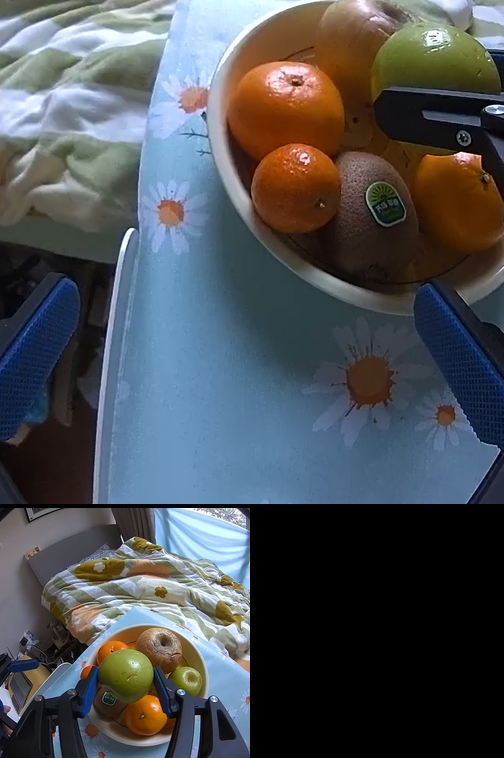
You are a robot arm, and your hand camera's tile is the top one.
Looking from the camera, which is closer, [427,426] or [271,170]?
[271,170]

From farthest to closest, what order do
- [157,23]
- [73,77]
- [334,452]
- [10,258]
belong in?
[10,258] > [157,23] > [73,77] > [334,452]

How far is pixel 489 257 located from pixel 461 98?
11.4 centimetres

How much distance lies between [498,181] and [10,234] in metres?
0.61

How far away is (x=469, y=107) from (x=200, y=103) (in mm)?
159

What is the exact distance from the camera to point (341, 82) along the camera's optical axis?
7.48 inches

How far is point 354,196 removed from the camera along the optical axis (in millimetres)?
167

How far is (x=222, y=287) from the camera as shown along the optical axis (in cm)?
19.1

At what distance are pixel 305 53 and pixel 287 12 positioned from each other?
0.100 feet

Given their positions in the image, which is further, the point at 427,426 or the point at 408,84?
the point at 427,426

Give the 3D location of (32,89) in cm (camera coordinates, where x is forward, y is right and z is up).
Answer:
(41.1, -27.5, 18.7)

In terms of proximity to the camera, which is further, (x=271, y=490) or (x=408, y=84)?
(x=271, y=490)

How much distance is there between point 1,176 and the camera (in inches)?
15.87

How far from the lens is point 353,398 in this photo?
18.2 cm

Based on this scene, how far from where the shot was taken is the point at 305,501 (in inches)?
6.49

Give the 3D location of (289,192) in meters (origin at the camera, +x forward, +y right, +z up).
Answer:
(0.149, 0.014, 0.022)

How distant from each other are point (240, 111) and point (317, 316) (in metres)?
0.10

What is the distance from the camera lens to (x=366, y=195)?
0.17 metres

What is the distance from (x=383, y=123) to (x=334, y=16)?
0.296 ft

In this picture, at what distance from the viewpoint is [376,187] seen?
16.7cm

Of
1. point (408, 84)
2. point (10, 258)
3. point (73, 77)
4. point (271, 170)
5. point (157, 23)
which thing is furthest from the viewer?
point (10, 258)

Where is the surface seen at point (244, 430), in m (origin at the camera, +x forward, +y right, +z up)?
(0.173, -0.003, -0.084)

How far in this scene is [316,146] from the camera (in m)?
0.17
